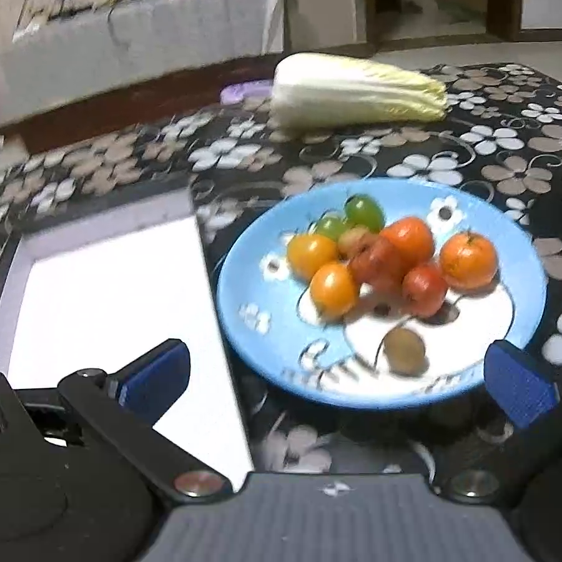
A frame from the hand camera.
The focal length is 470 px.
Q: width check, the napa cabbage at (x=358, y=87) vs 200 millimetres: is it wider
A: No.
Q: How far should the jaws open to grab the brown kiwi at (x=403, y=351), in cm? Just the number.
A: 2.4
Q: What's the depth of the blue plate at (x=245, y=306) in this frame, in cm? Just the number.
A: 28.4
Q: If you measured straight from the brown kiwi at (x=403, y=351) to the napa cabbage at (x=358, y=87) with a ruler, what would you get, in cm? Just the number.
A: 33.4
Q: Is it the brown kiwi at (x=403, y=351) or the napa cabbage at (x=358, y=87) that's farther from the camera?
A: napa cabbage
